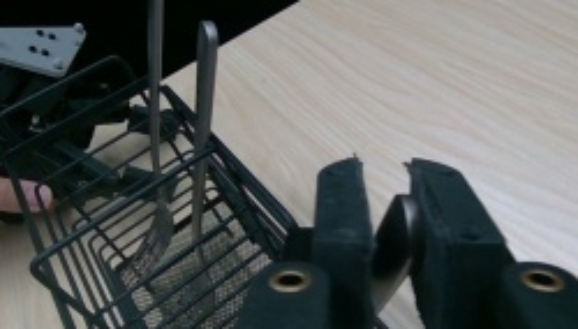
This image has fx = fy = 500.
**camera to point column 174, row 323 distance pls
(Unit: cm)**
31.4 cm

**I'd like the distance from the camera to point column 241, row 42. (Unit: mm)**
526 mm

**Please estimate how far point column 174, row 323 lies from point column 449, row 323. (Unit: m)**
0.266 m

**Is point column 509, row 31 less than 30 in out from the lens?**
Yes

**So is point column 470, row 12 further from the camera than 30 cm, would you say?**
Yes

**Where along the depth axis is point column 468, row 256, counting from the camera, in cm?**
7.4 cm

